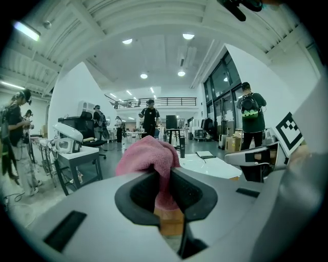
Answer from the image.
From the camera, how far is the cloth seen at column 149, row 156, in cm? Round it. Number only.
9
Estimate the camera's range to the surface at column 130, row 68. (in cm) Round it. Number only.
378
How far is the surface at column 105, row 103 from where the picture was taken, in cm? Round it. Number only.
349
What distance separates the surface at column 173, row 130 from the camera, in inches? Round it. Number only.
107
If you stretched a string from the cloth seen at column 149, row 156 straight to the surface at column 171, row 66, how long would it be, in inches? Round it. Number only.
220
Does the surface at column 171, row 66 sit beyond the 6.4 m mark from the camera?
no
